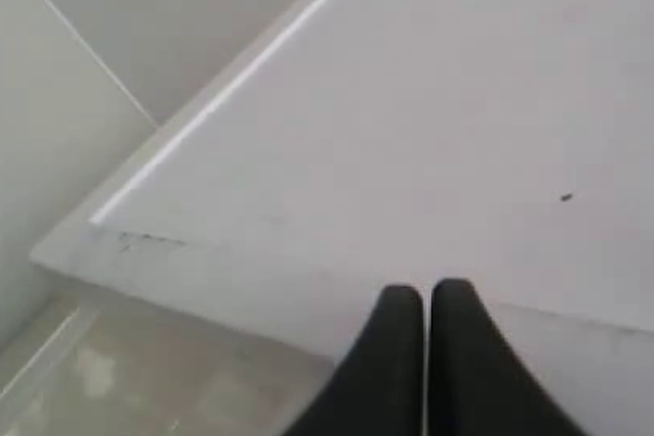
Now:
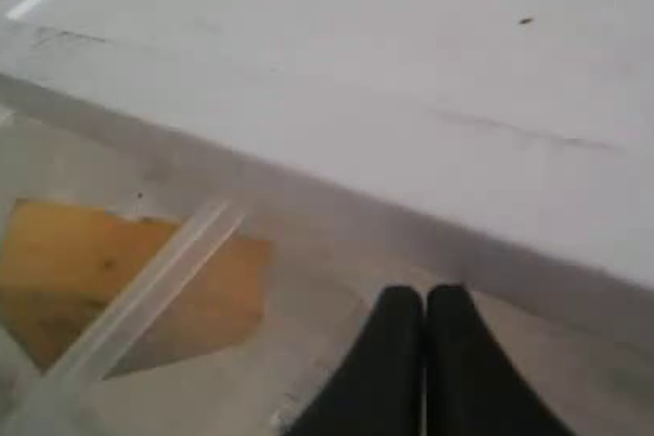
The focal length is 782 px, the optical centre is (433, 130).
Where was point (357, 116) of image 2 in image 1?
hidden
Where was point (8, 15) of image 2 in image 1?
[92, 219]
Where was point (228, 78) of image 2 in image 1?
[296, 276]
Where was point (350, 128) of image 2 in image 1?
hidden
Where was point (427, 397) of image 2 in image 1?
on the gripper
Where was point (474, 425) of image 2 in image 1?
on the gripper
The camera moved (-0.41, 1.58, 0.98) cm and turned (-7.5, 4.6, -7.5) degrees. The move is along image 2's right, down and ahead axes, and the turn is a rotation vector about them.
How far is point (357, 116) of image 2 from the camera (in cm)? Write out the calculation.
In image 1: hidden, so can't triangulate
Depth by eye: about 13.9 cm
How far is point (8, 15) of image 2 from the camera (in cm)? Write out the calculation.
In image 1: (92, 219)
Lens distortion: small
Without the rotation = (92, 219) rotated by (7.5, -4.6, 7.5) degrees = (13, 67)
Disparity in y = 67 - 15 = 52 px
Pixels from centre = 67 - 130 = -63 px
Depth = (focal length * move down - pixels from centre * move ahead) / disparity = (782 * 1.58 - (-63) * 0.98) / 52 = (1235.56 - (-61.74)) / 52 = 1297.3 / 52 = 24.9 cm
